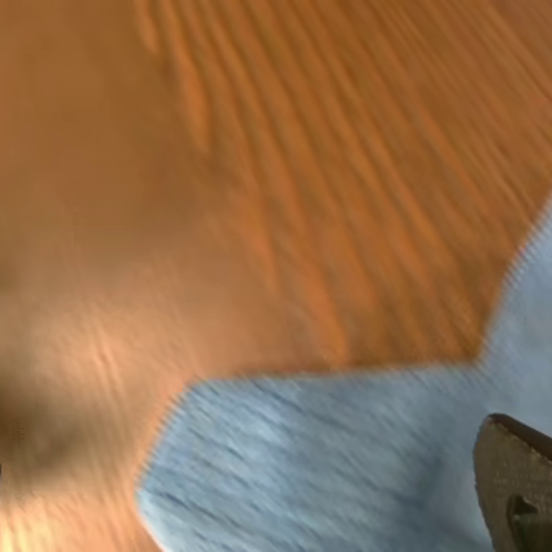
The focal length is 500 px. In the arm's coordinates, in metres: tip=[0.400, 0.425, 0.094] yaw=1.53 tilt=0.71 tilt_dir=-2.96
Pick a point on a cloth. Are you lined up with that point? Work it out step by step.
Cloth: pixel (312, 462)
Spot straight below the gripper: (277, 432)
Gap right in the picture ≈ 0.013 m
Gap up in the picture ≈ -0.010 m
Picture right, in the arm's axes = (cos(yaw), sin(yaw)) = (cos(1.53), sin(1.53)) = (0.041, 0.999)
Picture up, in the arm's axes = (-sin(yaw), cos(yaw)) = (-0.999, 0.041)
Move = gap right × picture right + gap up × picture up = 0.013 × (0.041, 0.999) + (-0.010) × (-0.999, 0.041) = (0.011, 0.013) m
Target = tip + move = (0.400, 0.425) + (0.011, 0.013) = (0.411, 0.438) m
Distance to move = √(0.011² + 0.013²) = 0.017 m
Lined up (within 0.02 m)? 0.017 < 0.02, so yes
